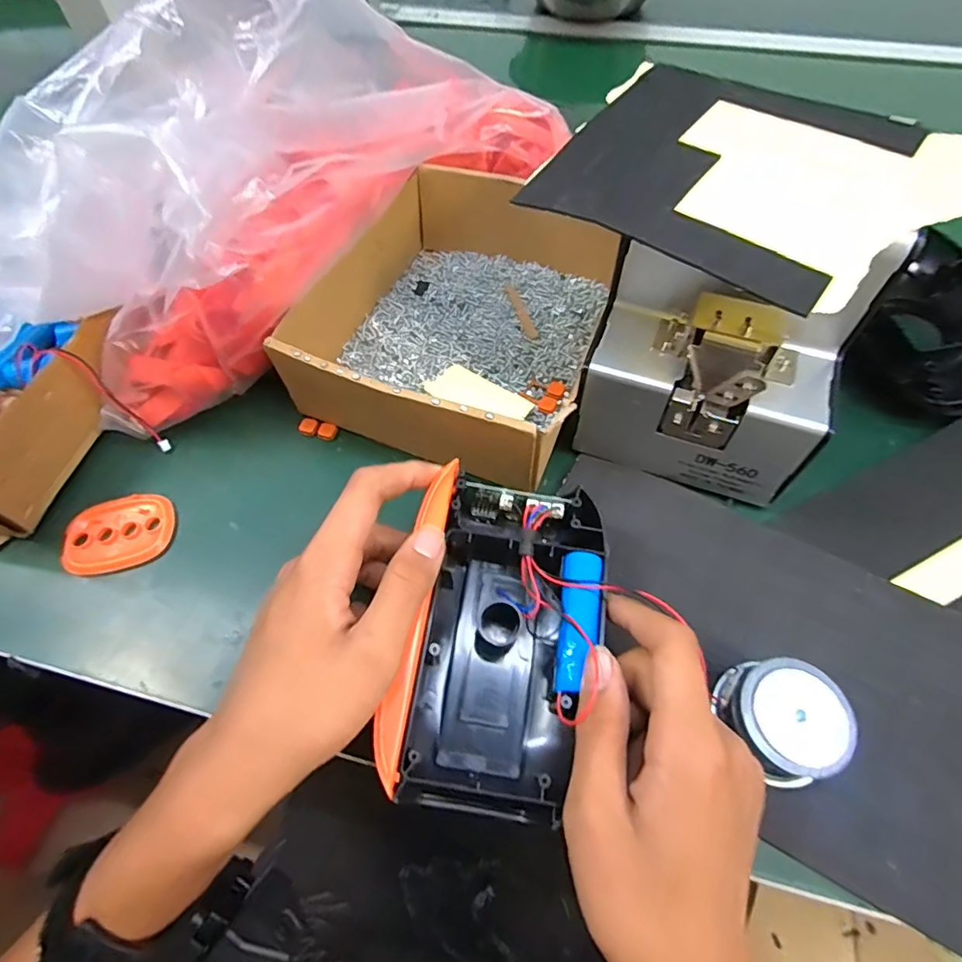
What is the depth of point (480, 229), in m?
0.34
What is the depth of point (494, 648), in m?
0.23
